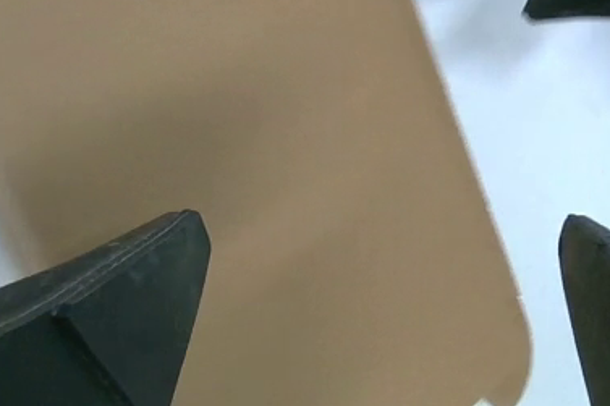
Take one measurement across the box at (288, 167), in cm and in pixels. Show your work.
Physical span ~ 19.7 cm
Edges: (23, 265), (450, 109)
Span in the image = sqrt((450 - 23)**2 + (265 - 109)**2) = 455 px
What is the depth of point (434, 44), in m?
0.40
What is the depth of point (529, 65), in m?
0.45
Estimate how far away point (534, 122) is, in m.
0.45
